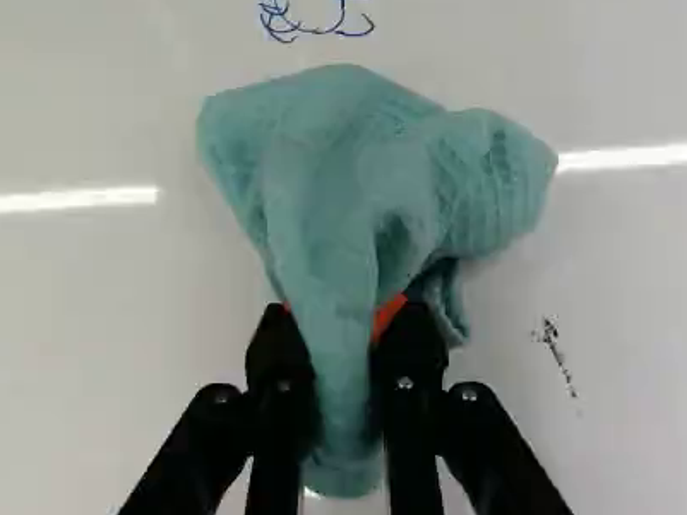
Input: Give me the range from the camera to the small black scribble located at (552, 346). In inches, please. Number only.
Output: 8.1
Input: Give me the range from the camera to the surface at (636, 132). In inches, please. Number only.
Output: 8.9
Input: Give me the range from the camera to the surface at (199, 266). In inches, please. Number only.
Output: 8.7
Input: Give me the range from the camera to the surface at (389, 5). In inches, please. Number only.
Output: 10.0
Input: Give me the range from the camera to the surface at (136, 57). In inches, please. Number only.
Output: 9.9
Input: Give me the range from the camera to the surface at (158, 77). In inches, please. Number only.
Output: 9.8
